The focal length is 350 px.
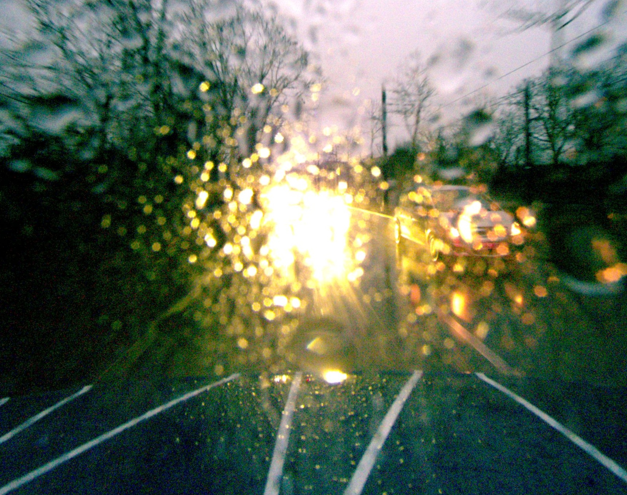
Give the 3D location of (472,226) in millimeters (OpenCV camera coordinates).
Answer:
(3343, -463, 7575)

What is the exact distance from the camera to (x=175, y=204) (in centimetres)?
1145

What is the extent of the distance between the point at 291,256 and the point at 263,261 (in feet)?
25.5

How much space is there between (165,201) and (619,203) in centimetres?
3135

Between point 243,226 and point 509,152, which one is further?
point 509,152

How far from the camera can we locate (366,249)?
33.8 ft

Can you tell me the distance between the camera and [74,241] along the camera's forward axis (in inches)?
238

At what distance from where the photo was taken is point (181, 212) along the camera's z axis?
11.8 metres

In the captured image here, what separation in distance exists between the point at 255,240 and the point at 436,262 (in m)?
6.51

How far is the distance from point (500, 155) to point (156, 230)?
2307 inches

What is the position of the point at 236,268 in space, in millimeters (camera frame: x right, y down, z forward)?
(-1753, 449, 8031)

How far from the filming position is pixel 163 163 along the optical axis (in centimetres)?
1509

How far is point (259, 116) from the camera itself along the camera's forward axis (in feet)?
76.0

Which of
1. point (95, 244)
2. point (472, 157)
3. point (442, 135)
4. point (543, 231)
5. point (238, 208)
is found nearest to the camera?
point (95, 244)

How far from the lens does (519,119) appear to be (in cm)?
3557

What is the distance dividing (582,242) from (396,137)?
135 feet

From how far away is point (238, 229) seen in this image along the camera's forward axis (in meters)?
13.3

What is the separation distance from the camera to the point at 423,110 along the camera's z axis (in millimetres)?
16749

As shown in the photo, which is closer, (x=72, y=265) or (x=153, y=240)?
(x=72, y=265)

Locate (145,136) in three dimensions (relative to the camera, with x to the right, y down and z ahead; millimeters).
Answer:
(-7812, -5112, 15548)

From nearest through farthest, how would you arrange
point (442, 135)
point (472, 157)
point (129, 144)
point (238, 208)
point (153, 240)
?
1. point (153, 240)
2. point (129, 144)
3. point (238, 208)
4. point (442, 135)
5. point (472, 157)

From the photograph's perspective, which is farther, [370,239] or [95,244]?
[370,239]

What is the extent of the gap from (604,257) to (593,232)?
5461 millimetres
